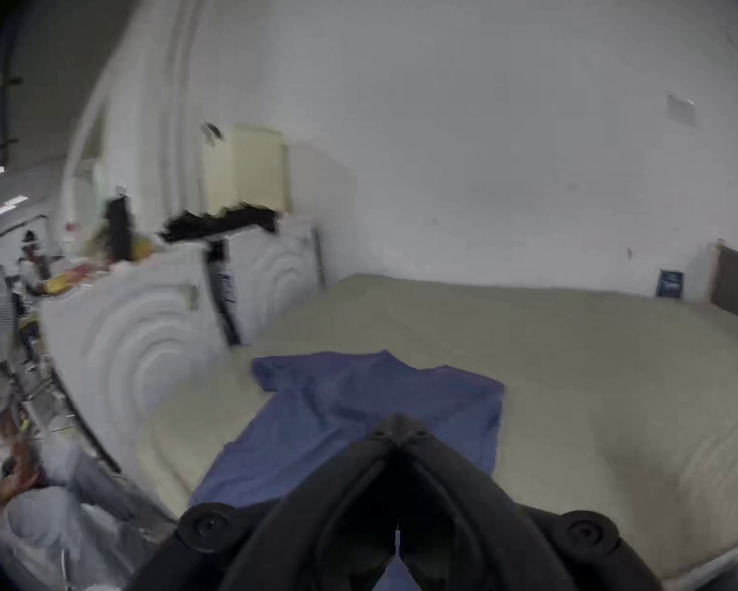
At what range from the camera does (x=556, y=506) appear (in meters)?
0.239

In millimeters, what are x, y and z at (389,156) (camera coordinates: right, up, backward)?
(85, 666, -1192)

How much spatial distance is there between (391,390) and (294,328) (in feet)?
1.465

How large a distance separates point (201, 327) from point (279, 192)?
2.876 feet

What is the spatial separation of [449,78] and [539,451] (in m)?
1.393

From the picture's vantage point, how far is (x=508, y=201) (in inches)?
41.13

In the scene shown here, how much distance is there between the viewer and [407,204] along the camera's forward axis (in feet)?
4.068

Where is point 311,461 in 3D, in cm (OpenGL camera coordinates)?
(-10.1, -26.7, -38.5)

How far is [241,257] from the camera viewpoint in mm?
921

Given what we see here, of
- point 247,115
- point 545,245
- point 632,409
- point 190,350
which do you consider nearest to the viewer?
point 632,409

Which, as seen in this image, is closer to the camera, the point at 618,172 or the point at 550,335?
the point at 550,335

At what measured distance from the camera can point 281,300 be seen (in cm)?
114.6

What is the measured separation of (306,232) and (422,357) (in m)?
0.911

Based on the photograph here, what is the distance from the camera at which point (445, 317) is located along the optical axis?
2.747 ft

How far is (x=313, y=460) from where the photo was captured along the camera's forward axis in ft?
1.269

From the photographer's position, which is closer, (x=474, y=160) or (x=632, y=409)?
(x=632, y=409)

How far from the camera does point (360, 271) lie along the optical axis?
1.467 metres

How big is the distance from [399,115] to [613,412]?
53.59 inches

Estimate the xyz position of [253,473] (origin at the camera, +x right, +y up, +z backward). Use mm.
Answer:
(-205, -296, -373)

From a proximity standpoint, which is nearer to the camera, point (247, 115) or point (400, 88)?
point (400, 88)

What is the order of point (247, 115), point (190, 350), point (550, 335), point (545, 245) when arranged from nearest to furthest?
point (550, 335)
point (190, 350)
point (545, 245)
point (247, 115)

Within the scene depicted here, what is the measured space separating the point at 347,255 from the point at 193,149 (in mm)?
1257

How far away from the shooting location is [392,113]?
1111 millimetres
